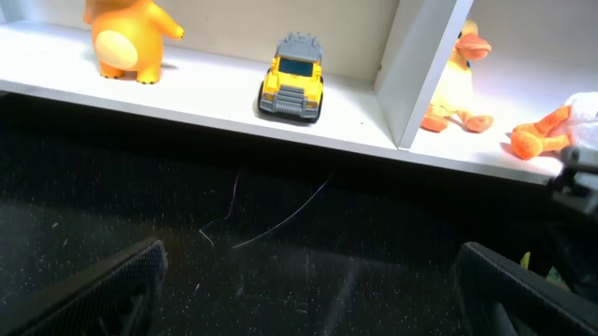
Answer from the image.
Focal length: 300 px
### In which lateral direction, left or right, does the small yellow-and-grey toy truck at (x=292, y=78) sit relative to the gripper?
left

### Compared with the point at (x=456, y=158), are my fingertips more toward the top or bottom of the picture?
Bottom

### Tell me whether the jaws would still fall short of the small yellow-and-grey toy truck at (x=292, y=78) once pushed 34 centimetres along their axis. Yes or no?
No

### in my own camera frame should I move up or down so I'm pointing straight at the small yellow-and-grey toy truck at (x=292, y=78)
up

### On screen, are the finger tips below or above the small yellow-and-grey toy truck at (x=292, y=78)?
Below

